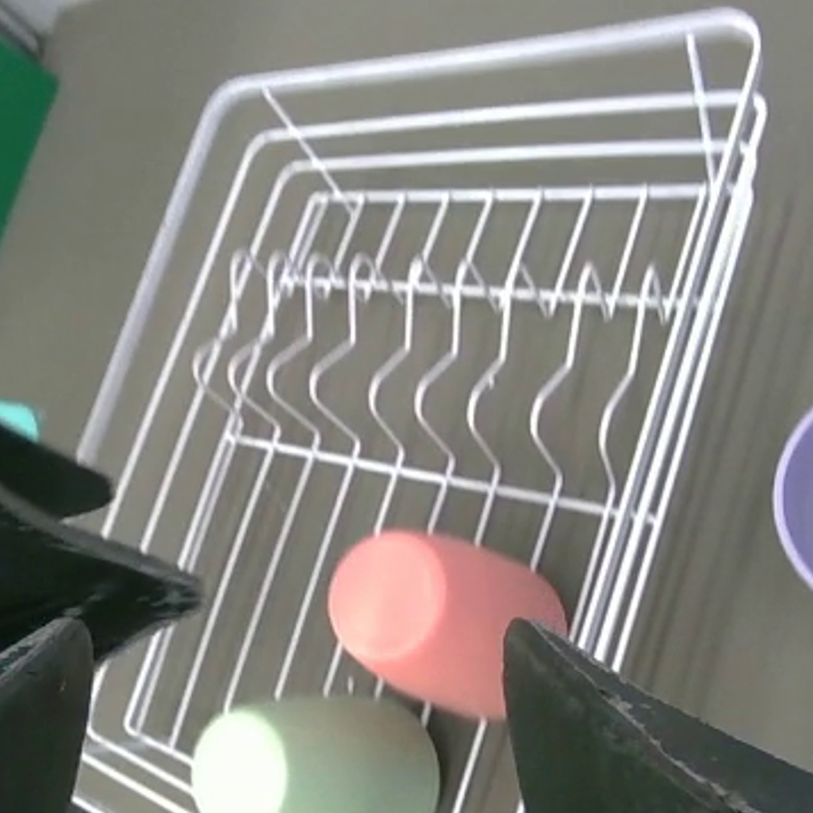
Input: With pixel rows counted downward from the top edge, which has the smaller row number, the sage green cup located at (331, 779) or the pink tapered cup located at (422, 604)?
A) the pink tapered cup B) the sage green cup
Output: A
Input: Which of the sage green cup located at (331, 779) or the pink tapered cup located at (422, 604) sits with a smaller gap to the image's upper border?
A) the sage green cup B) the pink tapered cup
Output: B
